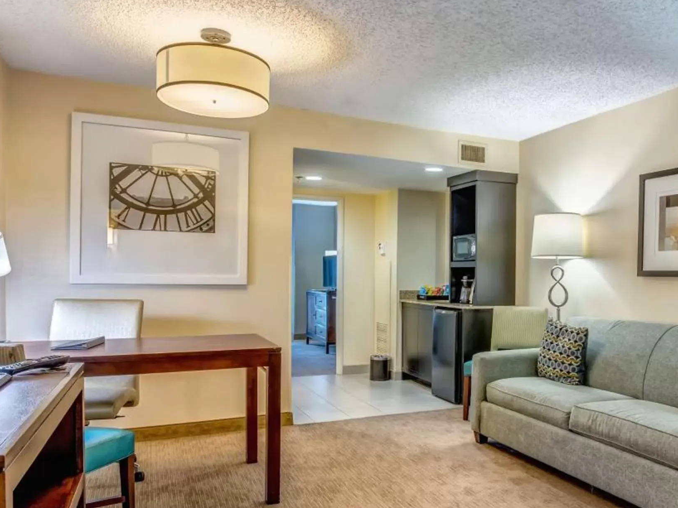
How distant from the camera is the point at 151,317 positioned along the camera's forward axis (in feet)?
13.5

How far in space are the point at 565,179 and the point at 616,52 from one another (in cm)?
159

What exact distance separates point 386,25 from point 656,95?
6.57 ft

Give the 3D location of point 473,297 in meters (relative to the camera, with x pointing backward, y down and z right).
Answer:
(-4.94, 0.39, 1.24)

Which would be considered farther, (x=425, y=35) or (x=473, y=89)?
(x=473, y=89)

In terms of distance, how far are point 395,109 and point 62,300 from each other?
255 centimetres

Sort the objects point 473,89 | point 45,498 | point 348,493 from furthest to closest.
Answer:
1. point 473,89
2. point 348,493
3. point 45,498

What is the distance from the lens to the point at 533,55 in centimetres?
306

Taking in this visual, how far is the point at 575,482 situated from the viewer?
2.87 m

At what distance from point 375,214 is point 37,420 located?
566 centimetres

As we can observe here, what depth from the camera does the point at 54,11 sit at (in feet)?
9.77

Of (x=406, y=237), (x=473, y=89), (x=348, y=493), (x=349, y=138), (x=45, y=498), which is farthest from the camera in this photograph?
(x=406, y=237)

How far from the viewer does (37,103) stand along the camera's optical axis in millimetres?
3966

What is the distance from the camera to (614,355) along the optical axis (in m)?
3.26

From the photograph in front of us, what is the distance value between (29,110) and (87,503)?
2.58 m

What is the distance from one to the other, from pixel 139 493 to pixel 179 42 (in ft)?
7.50

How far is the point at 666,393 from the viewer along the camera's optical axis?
9.35ft

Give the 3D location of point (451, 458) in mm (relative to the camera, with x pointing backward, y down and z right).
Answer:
(-3344, 1276, 711)

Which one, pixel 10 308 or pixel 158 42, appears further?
pixel 10 308

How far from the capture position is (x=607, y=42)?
279 cm

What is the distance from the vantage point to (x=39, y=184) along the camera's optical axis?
3950 millimetres

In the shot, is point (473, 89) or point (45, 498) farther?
point (473, 89)

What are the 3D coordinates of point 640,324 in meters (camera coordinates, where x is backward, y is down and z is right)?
(-3.28, 0.45, 1.93)
